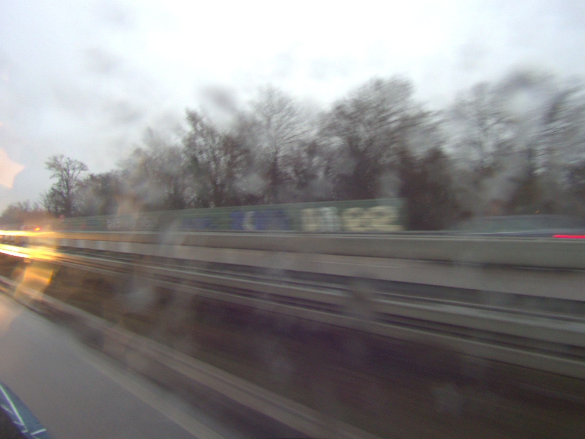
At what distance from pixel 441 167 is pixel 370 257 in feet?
104

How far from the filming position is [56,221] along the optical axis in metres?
68.6

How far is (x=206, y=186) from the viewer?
129ft

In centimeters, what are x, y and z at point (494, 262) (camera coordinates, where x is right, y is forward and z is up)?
(148, 264, -30)

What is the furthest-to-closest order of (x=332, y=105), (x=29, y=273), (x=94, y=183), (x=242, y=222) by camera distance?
(x=94, y=183) > (x=242, y=222) > (x=29, y=273) > (x=332, y=105)

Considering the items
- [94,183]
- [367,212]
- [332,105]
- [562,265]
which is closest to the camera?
[332,105]

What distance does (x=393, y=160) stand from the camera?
78.0 feet

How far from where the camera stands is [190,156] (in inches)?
1546

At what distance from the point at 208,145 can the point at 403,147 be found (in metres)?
29.3

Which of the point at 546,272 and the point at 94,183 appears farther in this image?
the point at 94,183

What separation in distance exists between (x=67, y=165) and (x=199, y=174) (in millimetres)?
51788

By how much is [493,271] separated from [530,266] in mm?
236

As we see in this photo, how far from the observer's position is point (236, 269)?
10133 millimetres

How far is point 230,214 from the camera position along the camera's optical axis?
99.7 ft

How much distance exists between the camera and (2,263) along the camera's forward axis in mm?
13976

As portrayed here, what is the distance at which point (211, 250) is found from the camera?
5150 millimetres

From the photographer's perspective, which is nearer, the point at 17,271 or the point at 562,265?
the point at 562,265

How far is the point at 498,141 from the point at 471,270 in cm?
3645

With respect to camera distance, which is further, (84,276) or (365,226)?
(365,226)

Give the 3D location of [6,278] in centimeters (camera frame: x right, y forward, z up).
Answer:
(-775, 1002, -157)

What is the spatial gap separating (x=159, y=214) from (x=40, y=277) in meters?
30.2

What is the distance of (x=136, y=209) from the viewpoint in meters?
43.6

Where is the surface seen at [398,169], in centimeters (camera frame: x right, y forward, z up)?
(690, 2361, 318)
